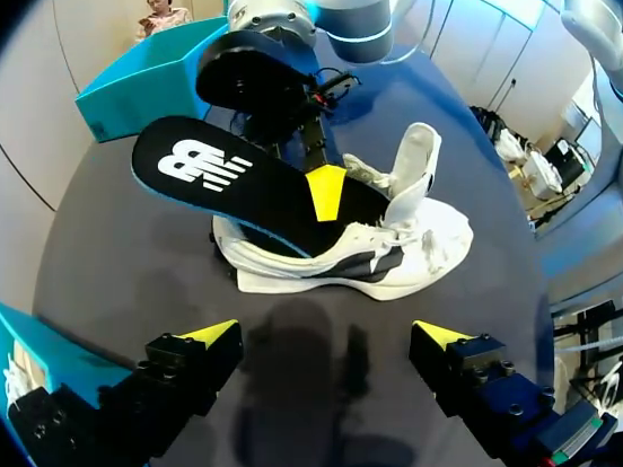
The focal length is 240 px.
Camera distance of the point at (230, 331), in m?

~0.092 m

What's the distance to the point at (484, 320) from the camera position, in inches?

~9.7 in

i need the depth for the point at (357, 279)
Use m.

~0.233 m

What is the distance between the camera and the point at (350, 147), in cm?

~36.4 cm

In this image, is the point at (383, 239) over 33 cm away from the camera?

no

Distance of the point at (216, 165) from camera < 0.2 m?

yes

